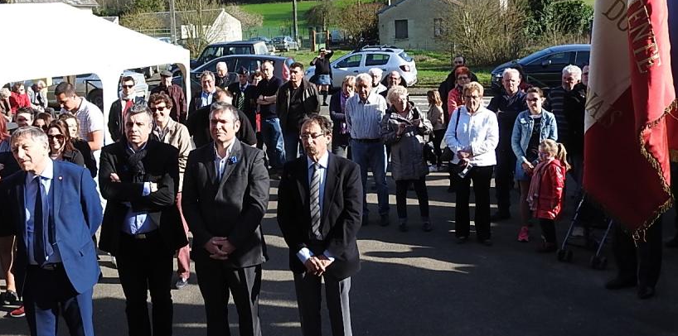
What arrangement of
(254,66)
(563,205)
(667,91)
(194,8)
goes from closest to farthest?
1. (667,91)
2. (563,205)
3. (254,66)
4. (194,8)

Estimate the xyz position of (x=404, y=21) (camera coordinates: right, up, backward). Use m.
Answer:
(4.46, 10.00, -49.30)

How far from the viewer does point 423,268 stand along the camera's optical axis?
7.47 m

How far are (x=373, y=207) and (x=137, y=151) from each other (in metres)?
5.38

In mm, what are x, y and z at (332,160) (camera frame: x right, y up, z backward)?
(-46, 55, -4934)

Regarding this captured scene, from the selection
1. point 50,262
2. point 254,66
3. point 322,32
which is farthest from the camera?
point 322,32

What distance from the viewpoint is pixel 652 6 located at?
11.4 ft

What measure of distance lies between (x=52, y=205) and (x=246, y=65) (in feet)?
58.9

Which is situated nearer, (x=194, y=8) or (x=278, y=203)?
(x=278, y=203)

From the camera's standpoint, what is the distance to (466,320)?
20.2 ft

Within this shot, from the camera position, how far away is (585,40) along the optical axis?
1258 inches

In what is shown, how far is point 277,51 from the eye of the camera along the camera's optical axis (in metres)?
50.5

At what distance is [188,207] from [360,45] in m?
47.1

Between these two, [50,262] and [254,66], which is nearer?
[50,262]

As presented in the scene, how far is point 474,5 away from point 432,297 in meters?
27.9

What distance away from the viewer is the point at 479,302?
6562 millimetres

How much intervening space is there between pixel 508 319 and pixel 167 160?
3.14 metres

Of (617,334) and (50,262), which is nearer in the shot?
(50,262)

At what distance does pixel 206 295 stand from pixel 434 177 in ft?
24.3

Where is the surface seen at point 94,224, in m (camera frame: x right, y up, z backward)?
(-1.62, -0.38, -4.66)

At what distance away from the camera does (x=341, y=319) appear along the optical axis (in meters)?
4.91

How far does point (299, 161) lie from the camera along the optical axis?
4.99 m

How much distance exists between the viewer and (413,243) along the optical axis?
8345 mm
